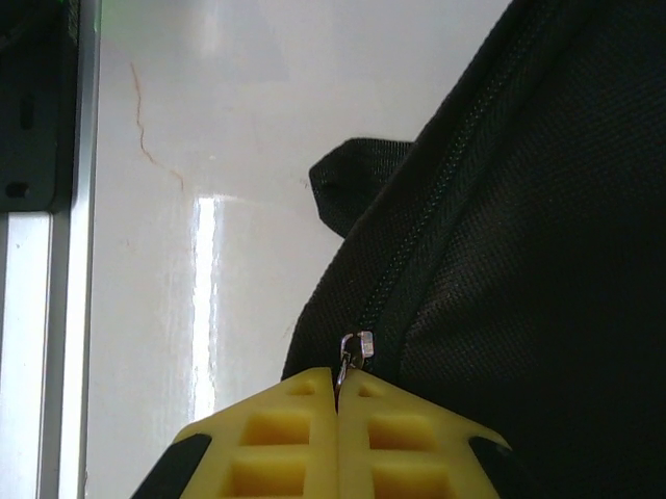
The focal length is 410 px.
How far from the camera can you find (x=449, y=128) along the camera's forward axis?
3.13 inches

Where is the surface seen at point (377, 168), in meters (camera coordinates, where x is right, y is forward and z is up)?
(0.020, 0.170, 0.033)

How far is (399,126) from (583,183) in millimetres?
99

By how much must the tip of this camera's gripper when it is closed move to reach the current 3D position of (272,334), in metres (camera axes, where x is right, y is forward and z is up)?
(-0.026, 0.078, -0.002)

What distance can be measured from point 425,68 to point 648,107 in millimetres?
107

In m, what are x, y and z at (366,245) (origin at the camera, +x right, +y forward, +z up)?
(0.008, 0.084, 0.000)

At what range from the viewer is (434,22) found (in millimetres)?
175

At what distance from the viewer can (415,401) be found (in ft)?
0.253

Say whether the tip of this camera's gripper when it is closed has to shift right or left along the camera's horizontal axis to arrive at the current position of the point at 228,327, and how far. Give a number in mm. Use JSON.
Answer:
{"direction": "left", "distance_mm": 45}

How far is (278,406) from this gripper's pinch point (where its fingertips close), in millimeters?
23

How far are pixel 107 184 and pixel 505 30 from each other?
170 mm

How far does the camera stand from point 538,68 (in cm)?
7.9

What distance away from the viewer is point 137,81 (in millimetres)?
185

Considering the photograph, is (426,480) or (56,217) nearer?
(426,480)

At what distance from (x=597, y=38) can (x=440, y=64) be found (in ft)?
0.329

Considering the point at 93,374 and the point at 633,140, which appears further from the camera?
the point at 93,374

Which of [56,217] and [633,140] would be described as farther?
[56,217]

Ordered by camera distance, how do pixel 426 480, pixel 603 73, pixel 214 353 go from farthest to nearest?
1. pixel 214 353
2. pixel 603 73
3. pixel 426 480

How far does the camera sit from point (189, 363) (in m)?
0.174

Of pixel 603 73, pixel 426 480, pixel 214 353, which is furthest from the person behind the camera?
pixel 214 353

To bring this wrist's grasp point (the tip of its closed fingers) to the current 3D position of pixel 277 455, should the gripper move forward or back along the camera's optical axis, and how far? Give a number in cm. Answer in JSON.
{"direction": "back", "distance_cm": 3.4}

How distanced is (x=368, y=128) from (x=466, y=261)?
106 mm

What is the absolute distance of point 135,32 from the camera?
7.33 inches

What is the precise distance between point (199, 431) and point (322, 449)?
0.021 meters

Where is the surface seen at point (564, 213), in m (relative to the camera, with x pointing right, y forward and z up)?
(0.050, 0.086, 0.007)

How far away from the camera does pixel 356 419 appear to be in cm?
7.0

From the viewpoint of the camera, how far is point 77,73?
188mm
